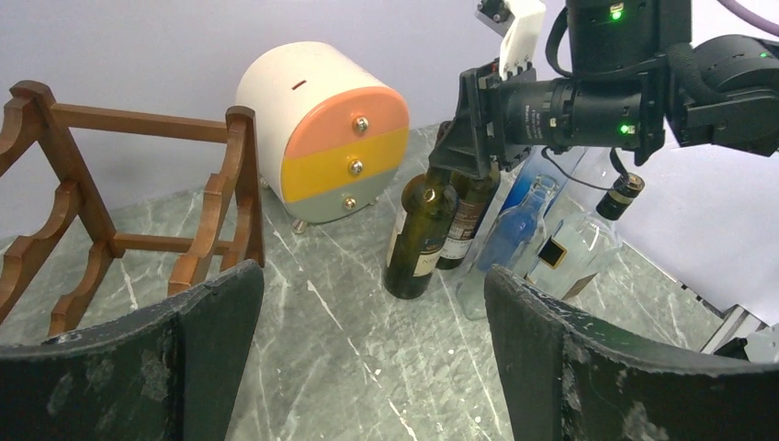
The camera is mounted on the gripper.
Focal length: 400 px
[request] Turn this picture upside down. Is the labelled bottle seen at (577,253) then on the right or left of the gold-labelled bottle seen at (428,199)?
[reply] left
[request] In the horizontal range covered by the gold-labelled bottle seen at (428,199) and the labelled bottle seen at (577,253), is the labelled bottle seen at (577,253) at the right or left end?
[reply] right
